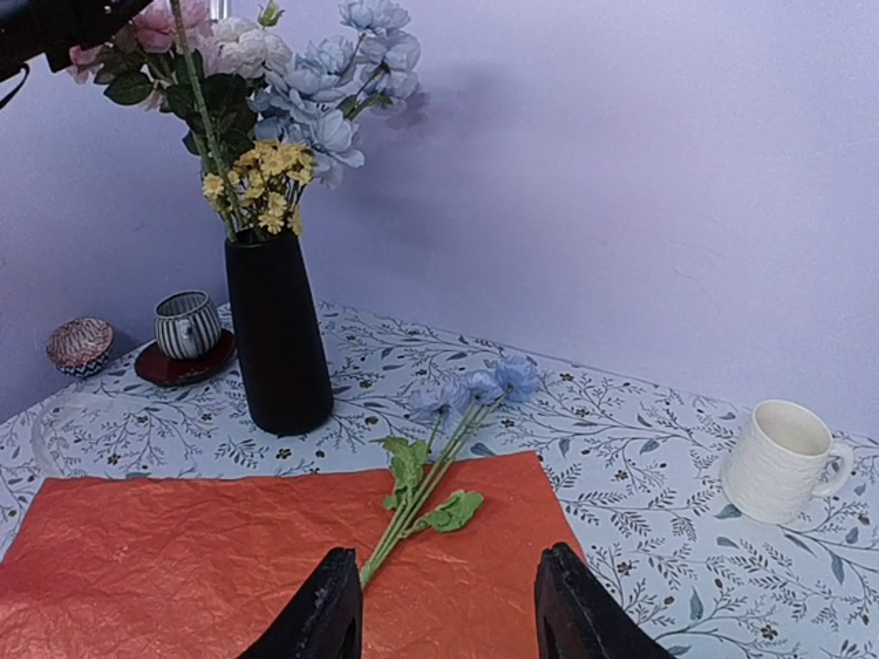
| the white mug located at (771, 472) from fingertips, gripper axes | 292 millimetres right; 171 millimetres down; 181 millimetres forward |
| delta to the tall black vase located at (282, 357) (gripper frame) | 155 millimetres left; 126 millimetres down; 323 millimetres forward |
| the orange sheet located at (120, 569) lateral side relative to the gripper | Left |
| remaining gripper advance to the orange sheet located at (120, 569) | 122 millimetres |
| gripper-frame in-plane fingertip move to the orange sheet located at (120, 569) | 278 millimetres left; 229 millimetres down |
